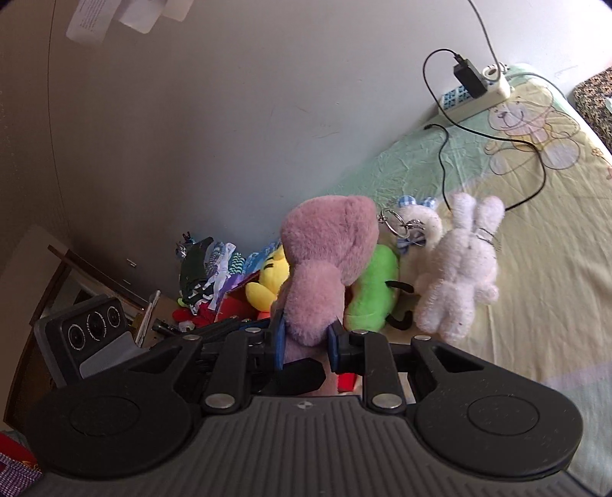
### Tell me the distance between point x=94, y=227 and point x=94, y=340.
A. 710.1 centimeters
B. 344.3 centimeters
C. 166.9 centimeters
C.

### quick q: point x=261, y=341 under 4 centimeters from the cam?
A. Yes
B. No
B.

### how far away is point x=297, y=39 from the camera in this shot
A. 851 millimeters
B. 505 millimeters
B.

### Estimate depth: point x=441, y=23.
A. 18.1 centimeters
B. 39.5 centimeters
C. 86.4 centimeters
B.

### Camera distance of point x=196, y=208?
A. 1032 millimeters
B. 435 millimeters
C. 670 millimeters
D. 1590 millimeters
A.

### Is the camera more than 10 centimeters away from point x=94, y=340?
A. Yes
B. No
A.

